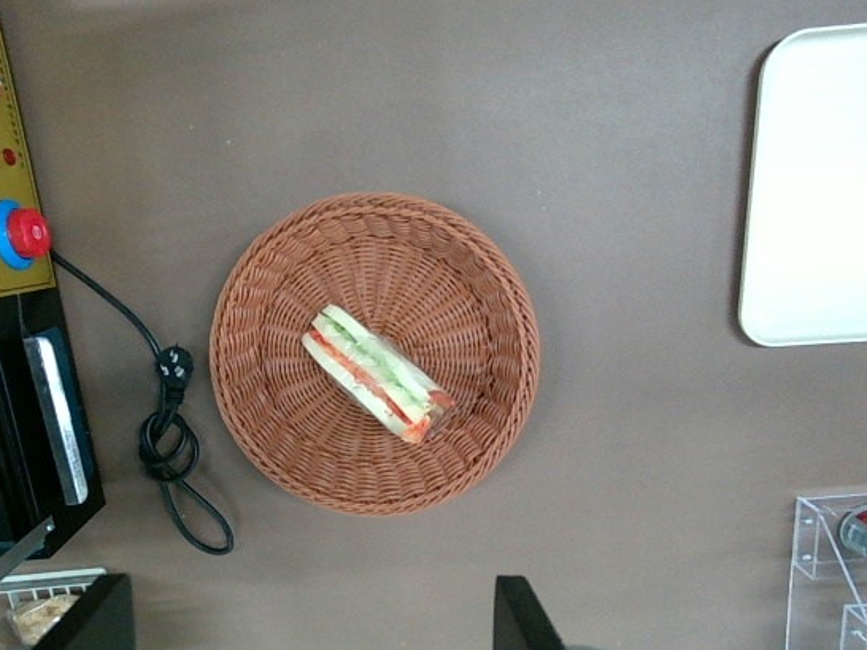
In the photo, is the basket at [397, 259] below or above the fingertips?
above
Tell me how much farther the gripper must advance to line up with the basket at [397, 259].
17 inches
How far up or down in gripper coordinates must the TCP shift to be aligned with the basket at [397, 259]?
up: 4 inches
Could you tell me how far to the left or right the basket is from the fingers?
right: 2 inches
